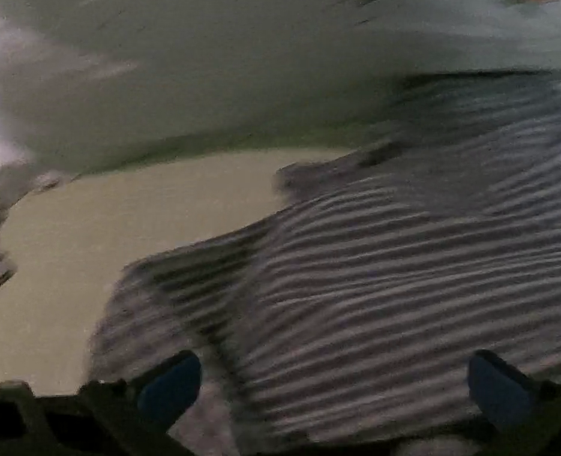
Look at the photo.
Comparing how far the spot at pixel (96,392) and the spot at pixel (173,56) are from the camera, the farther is the spot at pixel (173,56).
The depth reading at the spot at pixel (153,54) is 13.2 inches.
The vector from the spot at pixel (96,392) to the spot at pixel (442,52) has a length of 12.1 inches.
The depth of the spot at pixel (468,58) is 11.6 inches.
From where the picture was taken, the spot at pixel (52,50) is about 13.5 inches away.
